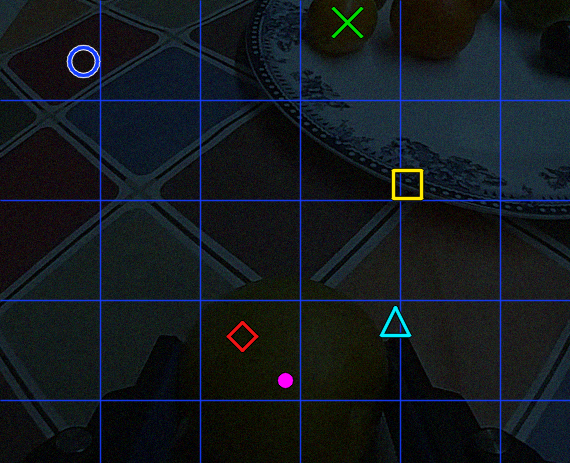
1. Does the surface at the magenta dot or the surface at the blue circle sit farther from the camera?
the surface at the blue circle
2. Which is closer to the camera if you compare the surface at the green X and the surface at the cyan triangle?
the surface at the cyan triangle
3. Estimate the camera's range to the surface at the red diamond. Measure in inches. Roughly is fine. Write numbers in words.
four inches
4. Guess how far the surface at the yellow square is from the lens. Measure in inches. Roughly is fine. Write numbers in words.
six inches
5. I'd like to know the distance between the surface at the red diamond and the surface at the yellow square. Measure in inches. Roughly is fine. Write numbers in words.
three inches
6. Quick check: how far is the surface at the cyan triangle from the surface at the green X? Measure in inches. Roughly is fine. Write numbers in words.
five inches
